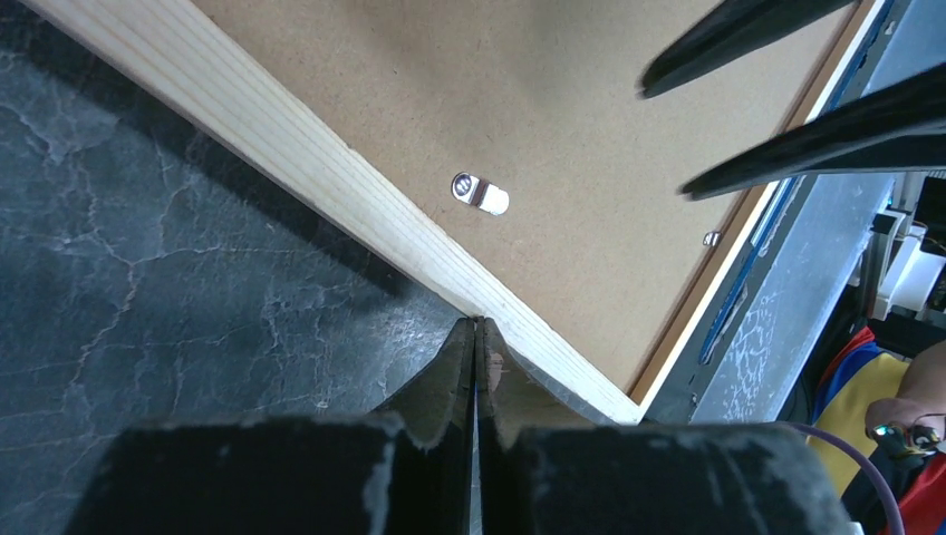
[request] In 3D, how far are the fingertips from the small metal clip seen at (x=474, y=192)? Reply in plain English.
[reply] Distance is 0.042 m.
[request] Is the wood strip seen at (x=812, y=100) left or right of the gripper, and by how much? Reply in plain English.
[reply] My estimate is 0.213 m right.
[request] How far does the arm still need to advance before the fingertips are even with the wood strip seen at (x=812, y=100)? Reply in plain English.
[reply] It's 0.193 m.
